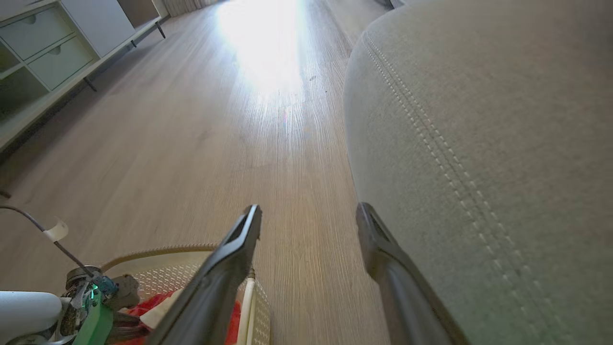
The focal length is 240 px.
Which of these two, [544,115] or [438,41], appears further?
[438,41]

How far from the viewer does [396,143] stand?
7.93 inches

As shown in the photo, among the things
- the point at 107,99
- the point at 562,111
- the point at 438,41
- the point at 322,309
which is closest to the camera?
the point at 562,111

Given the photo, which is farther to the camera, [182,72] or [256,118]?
[182,72]

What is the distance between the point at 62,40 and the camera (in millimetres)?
1114

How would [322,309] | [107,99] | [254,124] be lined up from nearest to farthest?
[322,309] < [254,124] < [107,99]

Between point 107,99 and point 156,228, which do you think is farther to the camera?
point 107,99

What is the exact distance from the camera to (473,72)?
0.17 meters

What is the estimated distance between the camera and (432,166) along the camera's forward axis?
0.16m

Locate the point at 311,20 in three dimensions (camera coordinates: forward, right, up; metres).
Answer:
(1.511, 0.034, 0.973)

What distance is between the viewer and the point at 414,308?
61 mm

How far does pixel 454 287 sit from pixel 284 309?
1.156 feet

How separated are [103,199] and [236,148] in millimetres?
442

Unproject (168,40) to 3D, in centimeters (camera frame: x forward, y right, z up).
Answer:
(196.4, -115.8, 110.9)

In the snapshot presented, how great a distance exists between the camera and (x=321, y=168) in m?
0.62

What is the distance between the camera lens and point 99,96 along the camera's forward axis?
1415mm

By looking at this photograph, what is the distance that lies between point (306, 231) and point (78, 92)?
1.97m

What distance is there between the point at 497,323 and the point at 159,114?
1.24 metres

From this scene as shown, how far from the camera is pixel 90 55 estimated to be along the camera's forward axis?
4.175ft

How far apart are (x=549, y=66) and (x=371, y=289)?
1.257 feet

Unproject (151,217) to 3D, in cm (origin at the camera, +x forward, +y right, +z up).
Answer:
(62.7, -41.1, -12.1)

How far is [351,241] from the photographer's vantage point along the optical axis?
478 mm

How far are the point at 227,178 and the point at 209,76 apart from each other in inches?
31.18
